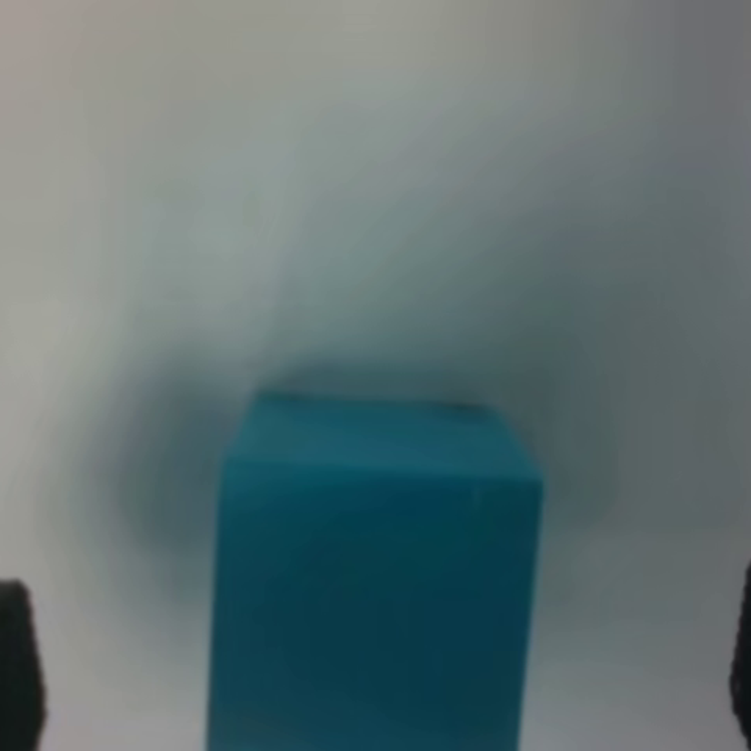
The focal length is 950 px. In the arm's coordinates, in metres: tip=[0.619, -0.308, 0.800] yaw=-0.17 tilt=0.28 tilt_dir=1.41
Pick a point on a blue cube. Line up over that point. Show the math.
Blue cube: pixel (373, 581)
Spot straight below the gripper: (365, 614)
Error right in the picture ≈ 0.001 m
Error up in the picture ≈ 0.006 m
Picture right, in the arm's axes = (cos(yaw), sin(yaw)) = (cos(-0.17), sin(-0.17)) = (0.986, -0.169)
Picture up, in the arm's axes = (-sin(yaw), cos(yaw)) = (0.169, 0.986)
Move = error right * picture right + error up * picture up = 0.001 * (0.986, -0.169) + 0.006 * (0.169, 0.986) = (0.002, 0.006) m
New position = tip + move = (0.619, -0.308) + (0.002, 0.006) = (0.621, -0.302) m
Distance to move = sqrt(0.002^2 + 0.006^2) = 0.006 m
Lined up before moving (within 0.02 m)? 0.006 < 0.02, so yes
